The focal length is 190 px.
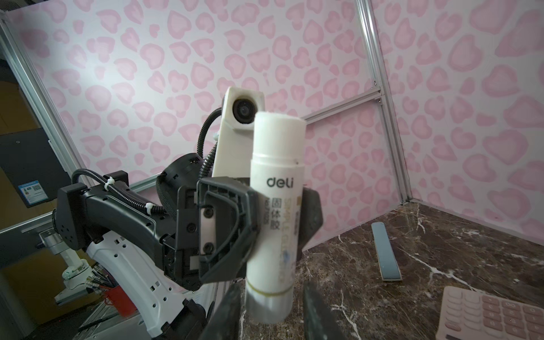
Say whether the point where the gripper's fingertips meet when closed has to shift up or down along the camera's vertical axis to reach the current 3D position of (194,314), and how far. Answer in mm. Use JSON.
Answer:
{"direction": "down", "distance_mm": 214}

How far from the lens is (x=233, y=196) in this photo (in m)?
0.103

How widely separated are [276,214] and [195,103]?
64.9 centimetres

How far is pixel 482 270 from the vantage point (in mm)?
388

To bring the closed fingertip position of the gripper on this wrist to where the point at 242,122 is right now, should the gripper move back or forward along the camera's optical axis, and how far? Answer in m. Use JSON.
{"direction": "forward", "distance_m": 0.068}

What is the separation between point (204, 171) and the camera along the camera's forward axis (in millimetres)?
205

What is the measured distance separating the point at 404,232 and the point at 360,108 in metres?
0.417

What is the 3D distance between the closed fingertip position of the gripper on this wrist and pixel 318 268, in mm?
529

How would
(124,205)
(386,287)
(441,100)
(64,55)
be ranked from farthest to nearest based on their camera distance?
(64,55) → (441,100) → (386,287) → (124,205)

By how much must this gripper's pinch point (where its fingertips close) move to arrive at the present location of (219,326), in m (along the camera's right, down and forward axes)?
(-0.016, -0.001, -0.030)

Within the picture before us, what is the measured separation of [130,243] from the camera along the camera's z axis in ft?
1.181

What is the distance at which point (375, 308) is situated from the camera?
1.297 feet

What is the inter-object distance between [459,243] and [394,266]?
0.638 feet

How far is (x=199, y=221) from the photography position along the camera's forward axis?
0.437 ft

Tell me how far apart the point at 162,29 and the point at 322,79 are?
1.770 feet

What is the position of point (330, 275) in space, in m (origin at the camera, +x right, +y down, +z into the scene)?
(0.163, 0.266, 0.517)

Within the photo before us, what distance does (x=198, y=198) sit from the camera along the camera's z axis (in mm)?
139

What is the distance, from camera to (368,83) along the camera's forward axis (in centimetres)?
70.2

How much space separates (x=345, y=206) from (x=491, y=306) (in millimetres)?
447

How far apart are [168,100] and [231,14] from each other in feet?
1.091

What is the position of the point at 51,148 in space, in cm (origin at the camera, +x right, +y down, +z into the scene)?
(-68.5, -6.5, 59.5)

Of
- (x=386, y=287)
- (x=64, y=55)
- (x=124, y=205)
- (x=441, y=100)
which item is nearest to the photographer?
(x=124, y=205)

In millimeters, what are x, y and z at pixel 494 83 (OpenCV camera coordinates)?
(485, -178, 412)

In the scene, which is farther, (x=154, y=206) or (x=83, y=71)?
(x=83, y=71)

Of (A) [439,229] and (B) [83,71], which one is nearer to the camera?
(A) [439,229]

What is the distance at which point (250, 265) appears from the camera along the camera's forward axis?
8.7 cm

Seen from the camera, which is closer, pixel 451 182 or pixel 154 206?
pixel 154 206
